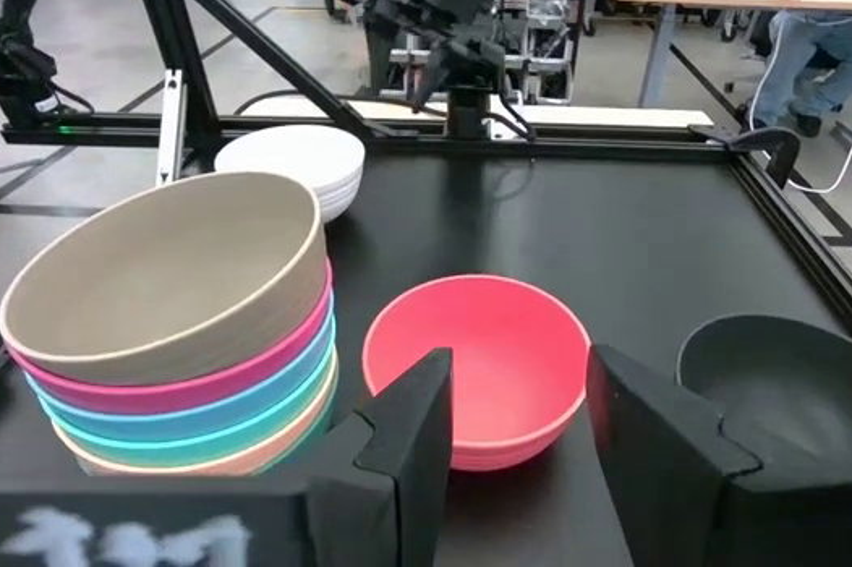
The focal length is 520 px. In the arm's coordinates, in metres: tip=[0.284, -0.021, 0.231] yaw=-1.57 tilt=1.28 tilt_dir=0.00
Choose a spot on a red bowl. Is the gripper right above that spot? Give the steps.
Red bowl: at (480, 370)
Spot straight below the gripper: below the picture
Offset right in the picture: about -0.001 m
Offset up in the picture: about 0.196 m
Picture right, in the arm's axes = (cos(yaw), sin(yaw)) = (cos(-1.57), sin(-1.57)) = (0.001, -1.000)
Picture up, in the arm's axes = (-sin(yaw), cos(yaw)) = (1.000, 0.001)
Move = offset right * picture right + offset up * picture up = -0.001 * (0.001, -1.000) + 0.196 * (1.000, 0.001) = (0.196, 0.001) m
Target = tip + move = (0.284, -0.021) + (0.196, 0.001) = (0.480, -0.020) m
Length of the move = sqrt(0.196^2 + 0.001^2) = 0.196 m
Lined up (within 0.02 m)? 0.196 >= 0.02, so no
